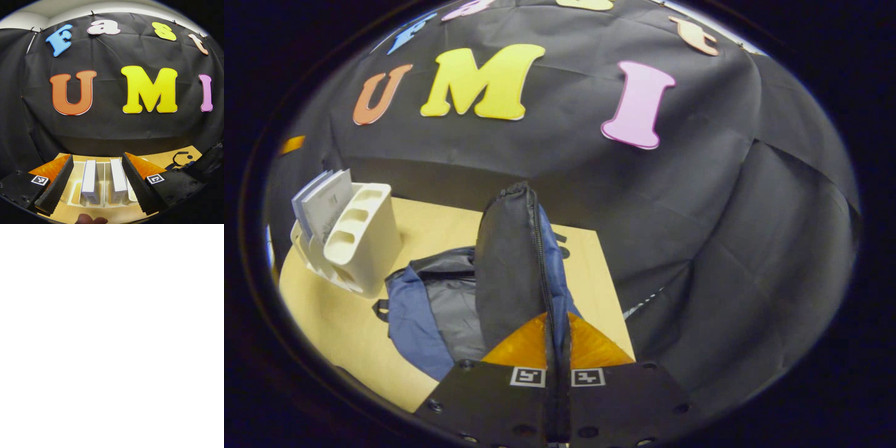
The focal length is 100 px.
(1) Estimate depth: the surface at (40,82).
(1) 50.3 cm (2) 34.0 cm
Solution: 1
(2) Camera-to-surface at (25,123) range?
(1) 31.6 cm (2) 51.7 cm
Solution: 2
(3) The surface at (106,115) is how far from the camera?
(1) 92.2 cm (2) 53.3 cm
Solution: 2
(4) Let me know the depth of the surface at (159,130).
(1) 14.0 cm (2) 27.5 cm (3) 53.8 cm
Solution: 3
(5) I want to know how far the surface at (147,105) is from the camera.
(1) 32.1 cm (2) 50.0 cm (3) 13.3 cm (4) 20.7 cm
Solution: 2
(6) Roughly how far is the surface at (30,84) from the surface at (147,105) in the actual scene?
(1) 157.5 cm (2) 54.1 cm (3) 77.2 cm (4) 110.3 cm
Solution: 3
